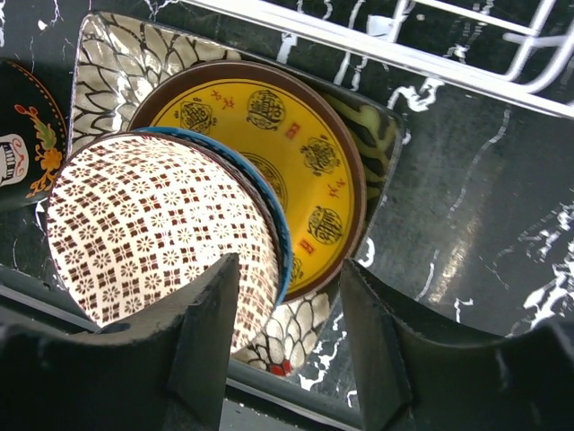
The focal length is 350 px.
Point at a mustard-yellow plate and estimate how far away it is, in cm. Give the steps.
Position in the image: (252, 107)
Edges: (187, 70), (351, 252)
Size in the image = √((351 - 187)² + (252 - 70)²) = 245 px
Real size ≈ 13.8 cm
Distance = focal length · real size / size in the image = 350 · 13.8 / 245 = 19.7 cm
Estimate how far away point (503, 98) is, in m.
0.19
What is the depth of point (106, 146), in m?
0.15
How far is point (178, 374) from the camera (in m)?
0.07
